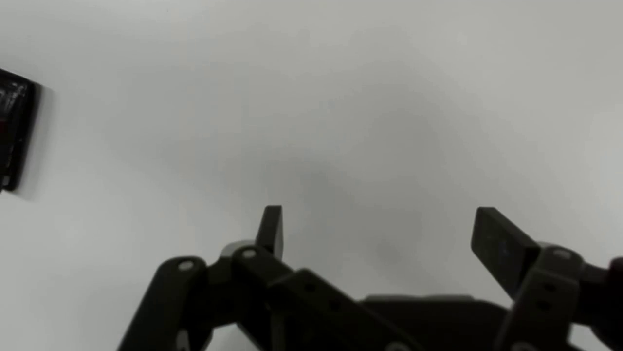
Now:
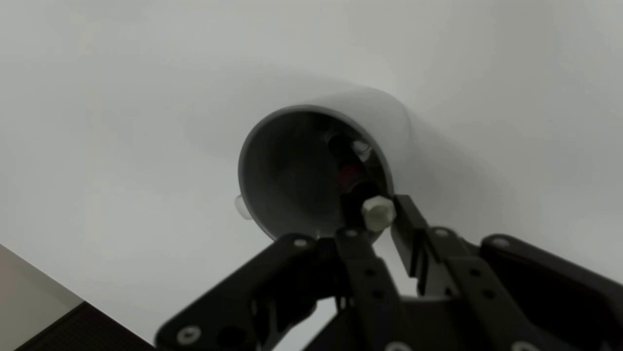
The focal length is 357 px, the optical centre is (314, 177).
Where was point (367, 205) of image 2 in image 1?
moved
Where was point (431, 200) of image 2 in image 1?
out of view
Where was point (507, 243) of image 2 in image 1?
on the gripper
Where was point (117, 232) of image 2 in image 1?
out of view
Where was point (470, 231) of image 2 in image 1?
out of view
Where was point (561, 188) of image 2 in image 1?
out of view
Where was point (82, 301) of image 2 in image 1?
out of view
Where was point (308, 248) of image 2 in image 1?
on the gripper
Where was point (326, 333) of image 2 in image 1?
on the gripper
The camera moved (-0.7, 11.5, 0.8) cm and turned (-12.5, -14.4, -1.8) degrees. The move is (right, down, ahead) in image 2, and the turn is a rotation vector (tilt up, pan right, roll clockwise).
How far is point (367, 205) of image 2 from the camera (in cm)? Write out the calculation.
Same point in image 1: it moved, so can't triangulate
Depth by eye ≈ 15.5 cm
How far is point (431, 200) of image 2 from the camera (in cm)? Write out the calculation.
Same point in image 1: out of view, so can't triangulate
Depth by eye ≈ 29.5 cm
